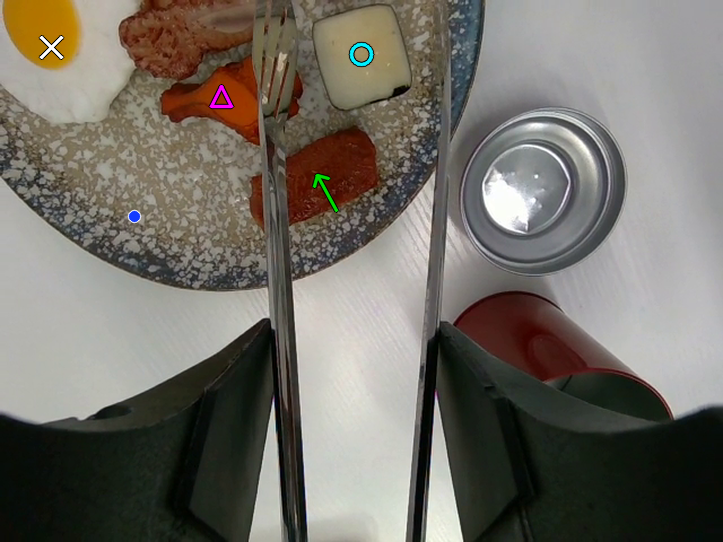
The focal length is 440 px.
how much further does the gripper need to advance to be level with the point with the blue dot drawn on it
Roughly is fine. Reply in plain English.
The point with the blue dot drawn on it is 4 inches ahead.

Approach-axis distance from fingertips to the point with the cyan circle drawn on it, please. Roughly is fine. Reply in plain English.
5 inches or so.

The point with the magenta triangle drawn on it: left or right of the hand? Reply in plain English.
Hmm, left.

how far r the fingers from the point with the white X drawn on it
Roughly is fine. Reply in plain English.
Something like 8 inches.

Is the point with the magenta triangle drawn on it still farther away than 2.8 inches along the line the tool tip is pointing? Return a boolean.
True

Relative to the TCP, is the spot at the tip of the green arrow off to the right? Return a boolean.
False

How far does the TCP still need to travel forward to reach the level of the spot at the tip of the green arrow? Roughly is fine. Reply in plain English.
Something like 4 inches.

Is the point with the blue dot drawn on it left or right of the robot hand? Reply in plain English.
I'd say left.

